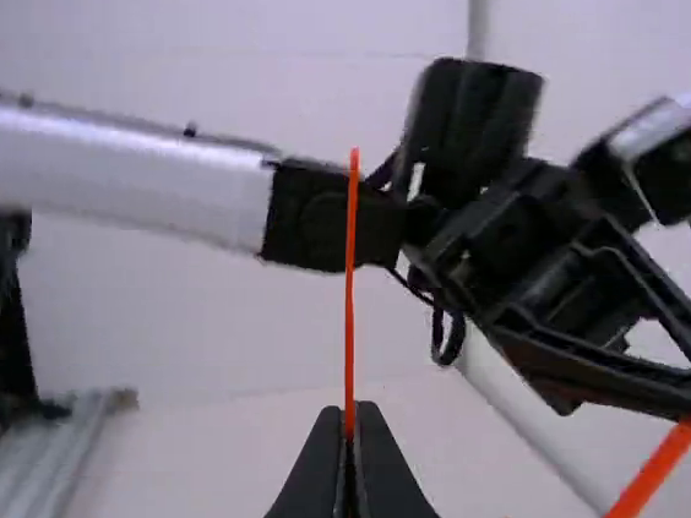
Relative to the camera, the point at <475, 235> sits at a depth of 18.7 cm.
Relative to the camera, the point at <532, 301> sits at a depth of 17.9 cm.
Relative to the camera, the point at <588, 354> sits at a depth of 16.4 cm.
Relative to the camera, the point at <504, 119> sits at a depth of 24.3 cm.
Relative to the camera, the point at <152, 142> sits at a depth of 25.4 cm.
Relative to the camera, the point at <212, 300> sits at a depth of 84.6 cm.
